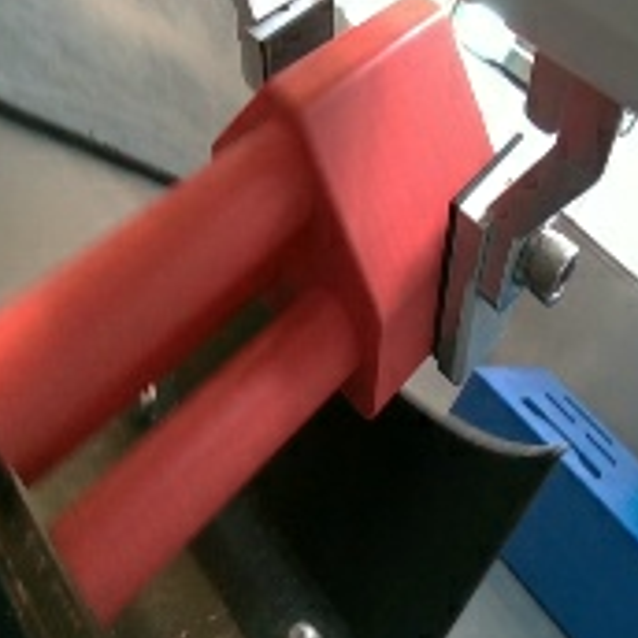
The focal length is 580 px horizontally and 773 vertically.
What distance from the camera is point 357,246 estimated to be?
102mm

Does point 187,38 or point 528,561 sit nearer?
point 528,561

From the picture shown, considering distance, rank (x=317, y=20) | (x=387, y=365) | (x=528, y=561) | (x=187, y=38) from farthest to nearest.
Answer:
1. (x=187, y=38)
2. (x=528, y=561)
3. (x=317, y=20)
4. (x=387, y=365)

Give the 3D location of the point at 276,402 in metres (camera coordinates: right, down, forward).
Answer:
(-0.008, 0.011, 0.104)

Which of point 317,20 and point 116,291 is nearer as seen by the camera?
point 116,291

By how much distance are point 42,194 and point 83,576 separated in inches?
7.69

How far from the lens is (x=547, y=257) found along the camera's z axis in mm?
102

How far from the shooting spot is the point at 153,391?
0.568 ft

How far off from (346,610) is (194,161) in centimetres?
28.7

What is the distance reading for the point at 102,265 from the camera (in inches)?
3.61

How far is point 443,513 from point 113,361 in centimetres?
9.2

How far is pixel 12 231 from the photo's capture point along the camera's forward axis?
0.219m

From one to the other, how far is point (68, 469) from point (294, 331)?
0.069 meters

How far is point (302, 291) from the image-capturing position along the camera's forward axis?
0.118 m

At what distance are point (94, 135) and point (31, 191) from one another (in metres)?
0.084

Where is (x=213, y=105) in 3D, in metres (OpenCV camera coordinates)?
(-0.073, -0.112, 0.417)

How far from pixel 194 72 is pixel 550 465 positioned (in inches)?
13.40

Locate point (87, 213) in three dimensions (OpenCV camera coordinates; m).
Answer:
(-0.105, -0.036, 0.272)

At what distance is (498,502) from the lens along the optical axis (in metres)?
0.140

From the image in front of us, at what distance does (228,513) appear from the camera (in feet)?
0.543

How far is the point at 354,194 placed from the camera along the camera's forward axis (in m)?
0.101

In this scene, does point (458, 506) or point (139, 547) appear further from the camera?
point (458, 506)

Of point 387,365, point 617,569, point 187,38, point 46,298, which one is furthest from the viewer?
point 187,38
